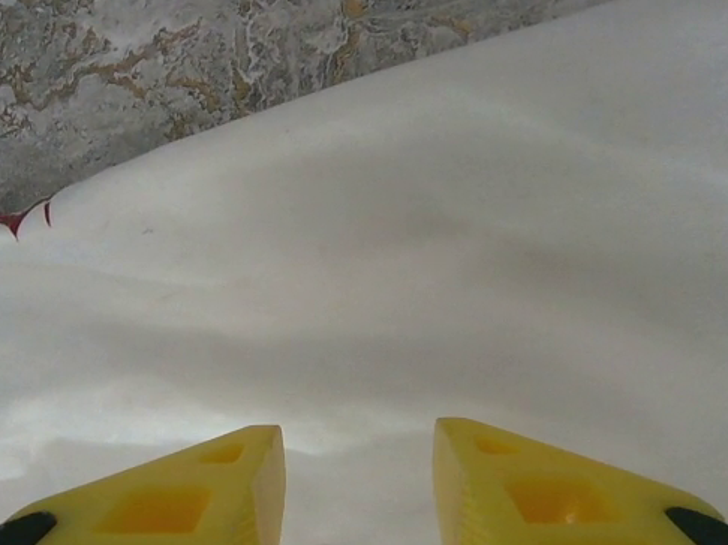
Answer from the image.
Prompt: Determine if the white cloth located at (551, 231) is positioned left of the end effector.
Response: no

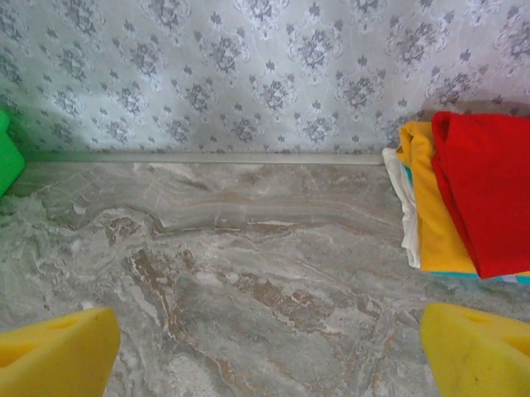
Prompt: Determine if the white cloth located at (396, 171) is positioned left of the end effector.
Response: no

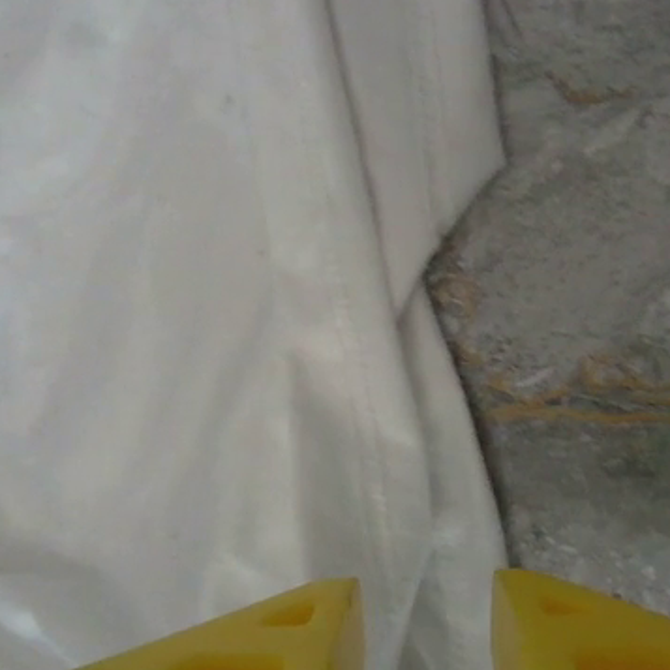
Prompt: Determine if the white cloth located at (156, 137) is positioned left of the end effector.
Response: yes

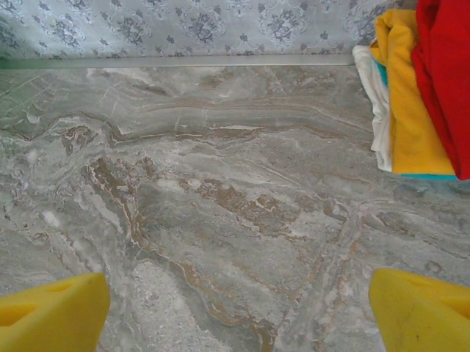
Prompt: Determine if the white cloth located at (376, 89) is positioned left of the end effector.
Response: no

